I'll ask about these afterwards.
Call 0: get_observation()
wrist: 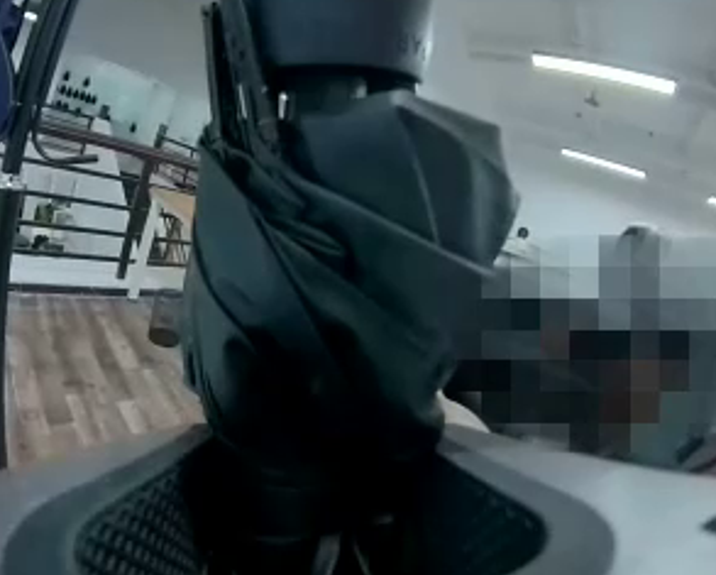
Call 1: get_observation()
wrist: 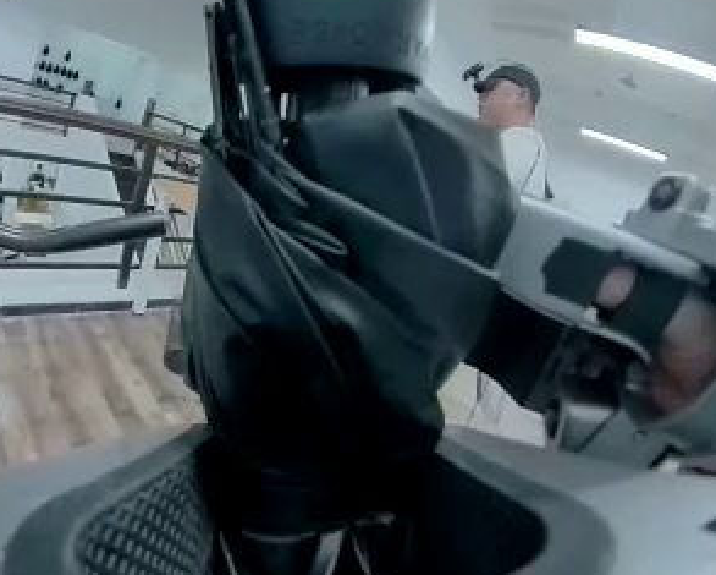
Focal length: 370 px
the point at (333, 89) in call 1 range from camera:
0.083 meters.
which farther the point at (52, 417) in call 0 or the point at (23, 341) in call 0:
The point at (23, 341) in call 0.
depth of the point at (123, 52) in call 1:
4.774 meters.
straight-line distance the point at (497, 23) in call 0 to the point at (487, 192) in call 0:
4.513 meters.
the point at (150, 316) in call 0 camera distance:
2.105 meters.
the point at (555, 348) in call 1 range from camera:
0.156 meters.
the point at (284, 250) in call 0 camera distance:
0.073 meters.
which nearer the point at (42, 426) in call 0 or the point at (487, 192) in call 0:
The point at (487, 192) in call 0.
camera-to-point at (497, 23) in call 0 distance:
3.290 meters.
